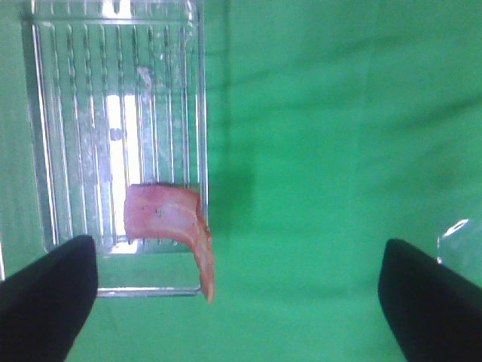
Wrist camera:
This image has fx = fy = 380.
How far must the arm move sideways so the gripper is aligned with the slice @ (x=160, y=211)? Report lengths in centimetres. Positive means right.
-5.7
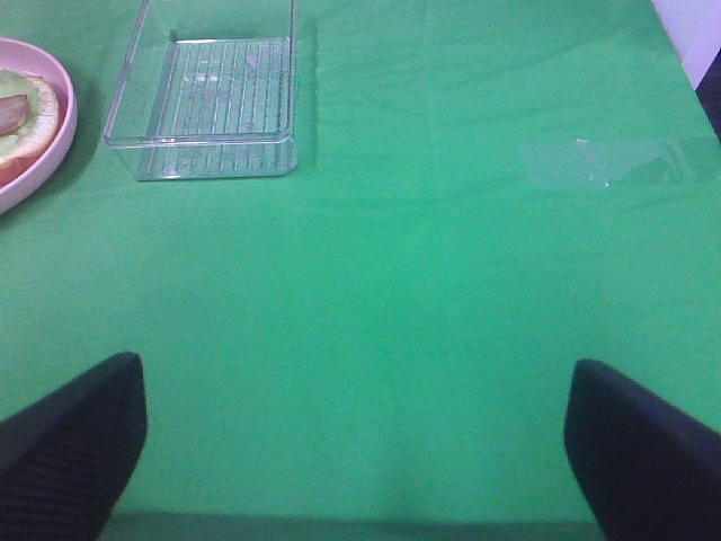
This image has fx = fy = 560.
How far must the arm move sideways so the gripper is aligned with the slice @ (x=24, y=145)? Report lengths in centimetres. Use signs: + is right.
-24.4
